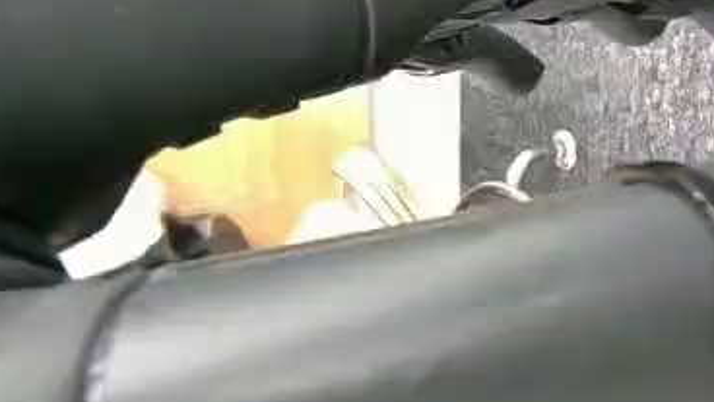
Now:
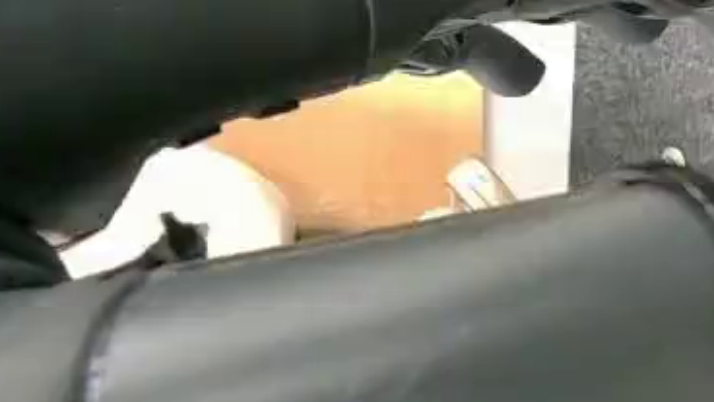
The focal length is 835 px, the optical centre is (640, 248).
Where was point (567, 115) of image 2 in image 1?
[458, 109]
